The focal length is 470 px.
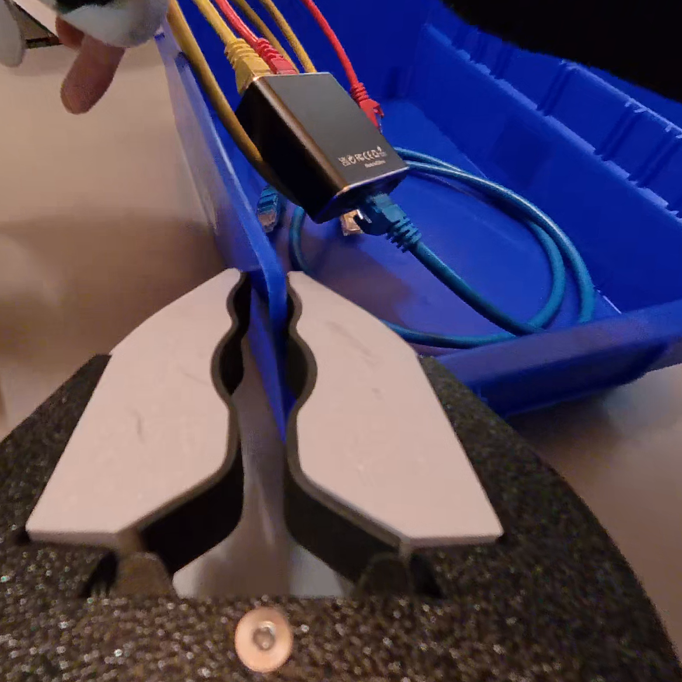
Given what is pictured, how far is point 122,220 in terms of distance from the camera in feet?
0.814

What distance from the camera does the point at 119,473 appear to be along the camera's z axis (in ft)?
0.220

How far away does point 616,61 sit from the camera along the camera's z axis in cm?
7.9

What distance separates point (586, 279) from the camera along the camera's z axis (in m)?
0.250

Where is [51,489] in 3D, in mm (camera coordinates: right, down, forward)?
(-43, 21, 63)

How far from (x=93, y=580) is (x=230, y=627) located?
2.0 centimetres

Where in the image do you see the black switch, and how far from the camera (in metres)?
[320, 144], 0.162 metres

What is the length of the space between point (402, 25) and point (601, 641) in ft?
1.174

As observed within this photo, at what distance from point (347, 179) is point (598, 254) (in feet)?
0.533

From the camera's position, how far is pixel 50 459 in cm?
6.7

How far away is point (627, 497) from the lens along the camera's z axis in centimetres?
20.4

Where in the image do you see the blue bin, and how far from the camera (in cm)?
(617, 362), 16.9 cm

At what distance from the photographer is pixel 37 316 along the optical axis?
7.90 inches

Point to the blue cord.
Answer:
[463, 289]

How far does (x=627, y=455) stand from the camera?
0.707 feet

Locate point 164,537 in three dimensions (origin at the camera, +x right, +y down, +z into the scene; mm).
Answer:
(-25, 27, 64)

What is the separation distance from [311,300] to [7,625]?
8.0 cm
